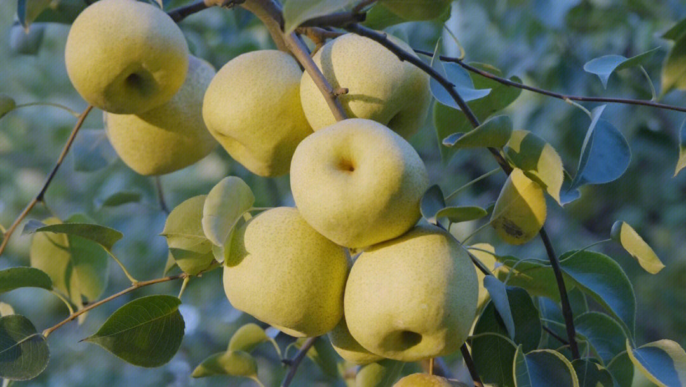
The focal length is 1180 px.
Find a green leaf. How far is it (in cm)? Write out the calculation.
Position in the image: (143, 330)
Endpoints: (86, 340), (182, 319)
Size in pixels = sqrt((182 - 86)**2 + (340 - 319)**2) = 98 px
Real size ~ 6.3 cm
Distance from the camera = focal length * real size / size in pixels = 1180 * 6.3 / 98 = 75.9 cm
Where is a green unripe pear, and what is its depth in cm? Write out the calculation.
Position in the image: (411, 297)
Endpoints: (358, 342), (464, 251)
Size in pixels = sqrt((464 - 358)**2 + (342 - 251)**2) = 140 px
Real size ~ 8.0 cm
Distance from the camera = focal length * real size / size in pixels = 1180 * 8.0 / 140 = 67.4 cm
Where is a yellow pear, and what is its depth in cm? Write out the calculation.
Position in the image: (358, 183)
Endpoints: (292, 161), (418, 203)
Size in pixels = sqrt((418 - 292)**2 + (203 - 161)**2) = 133 px
Real size ~ 7.7 cm
Distance from the camera = focal length * real size / size in pixels = 1180 * 7.7 / 133 = 68.3 cm
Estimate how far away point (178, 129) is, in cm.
89.6
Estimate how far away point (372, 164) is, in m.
0.678
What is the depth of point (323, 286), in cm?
71.0
